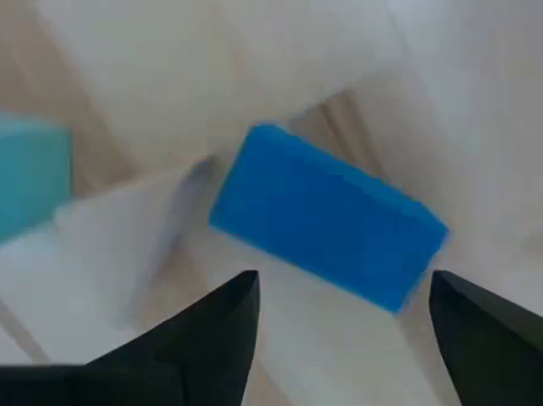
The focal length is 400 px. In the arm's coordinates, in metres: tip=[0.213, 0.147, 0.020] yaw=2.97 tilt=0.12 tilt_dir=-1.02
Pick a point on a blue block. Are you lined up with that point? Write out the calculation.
Blue block: pixel (302, 206)
Going straight down, the gripper lands at: (347, 285)
Offset right in the picture ≈ -0.012 m
Offset up in the picture ≈ 0.024 m
Picture right, in the arm's axes = (cos(yaw), sin(yaw)) = (cos(2.97), sin(2.97)) = (-0.985, 0.171)
Picture up, in the arm's axes = (-sin(yaw), cos(yaw)) = (-0.171, -0.985)
Move = offset right × picture right + offset up × picture up = -0.012 × (-0.985, 0.171) + 0.024 × (-0.171, -0.985) = (0.008, -0.026) m
Goal = tip + move = (0.213, 0.147) + (0.008, -0.026) = (0.221, 0.121) m
Distance to move = √(0.008² + (-0.026)²) = 0.027 m
Lined up (within 0.02 m)? 0.027 ≥ 0.02, so no
